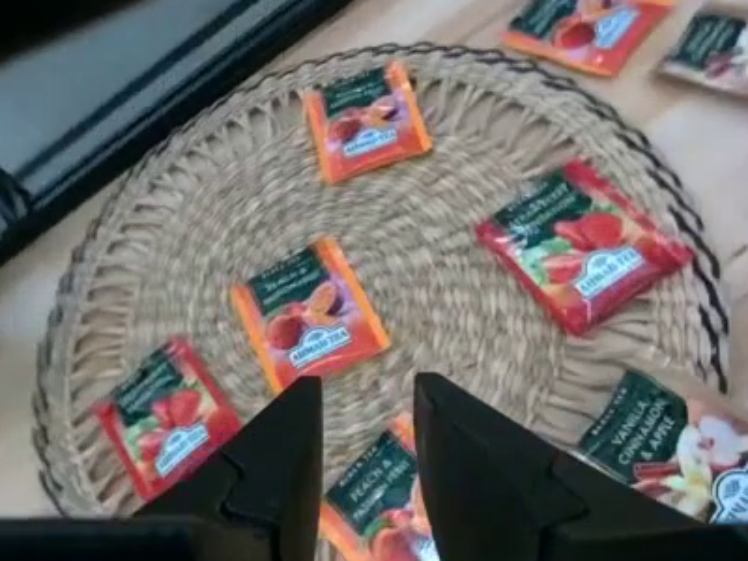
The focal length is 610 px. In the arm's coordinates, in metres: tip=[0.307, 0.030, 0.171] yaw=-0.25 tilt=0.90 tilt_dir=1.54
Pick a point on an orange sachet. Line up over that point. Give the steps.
Orange sachet: pixel (363, 113)
Going straight down, the gripper lands at: (454, 541)
Gap right in the image ≈ -0.025 m
Gap up in the image ≈ 0.242 m
Image right, in the arm's axes = (cos(yaw), sin(yaw)) = (cos(-0.25), sin(-0.25)) = (0.969, -0.247)
Image up, in the arm's axes = (-sin(yaw), cos(yaw)) = (0.247, 0.969)
Move = gap right × image right + gap up × image up = -0.025 × (0.969, -0.247) + 0.242 × (0.247, 0.969) = (0.036, 0.241) m
New position = tip + move = (0.307, 0.030) + (0.036, 0.241) = (0.343, 0.271) m
Length of the move = √(0.036² + 0.241²) = 0.244 m
Lined up before the move (within 0.02 m)? 0.244 ≥ 0.02, so no
